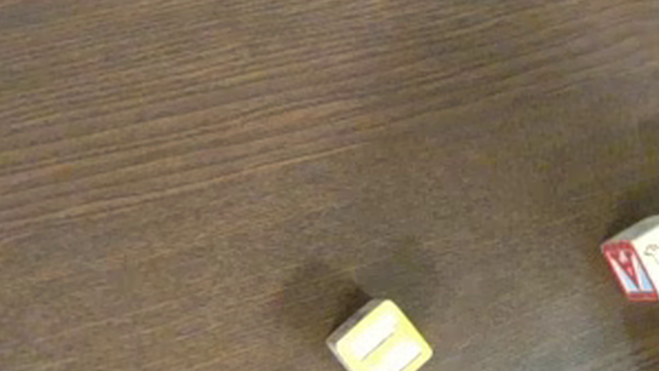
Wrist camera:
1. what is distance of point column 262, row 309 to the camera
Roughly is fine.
32 cm.
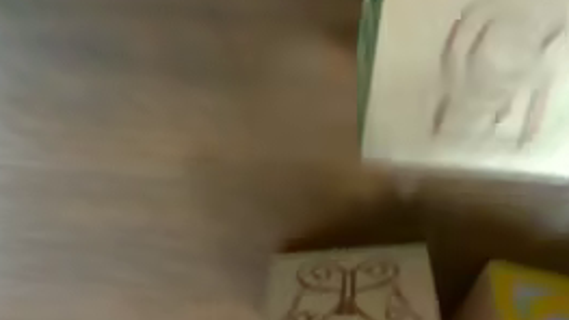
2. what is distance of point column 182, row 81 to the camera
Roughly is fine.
12 cm.
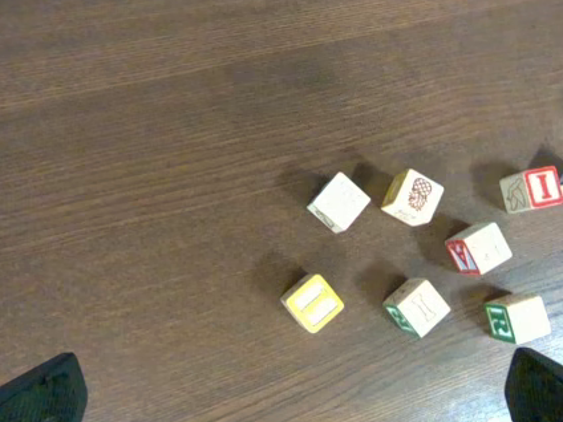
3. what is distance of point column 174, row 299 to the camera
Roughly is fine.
31 cm.
